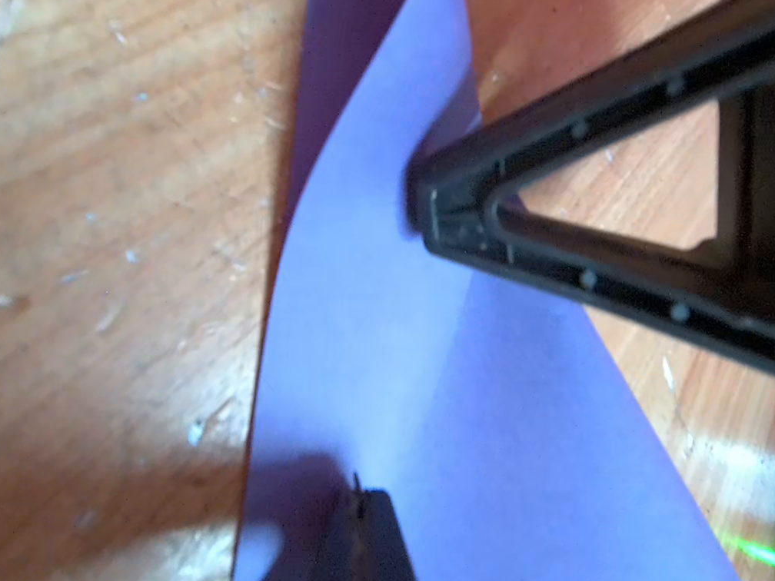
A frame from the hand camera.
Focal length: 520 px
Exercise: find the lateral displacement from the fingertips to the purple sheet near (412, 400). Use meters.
0.012 meters right
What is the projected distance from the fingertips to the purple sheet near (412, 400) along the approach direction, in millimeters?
17 millimeters
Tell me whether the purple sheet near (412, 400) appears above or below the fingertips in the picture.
above
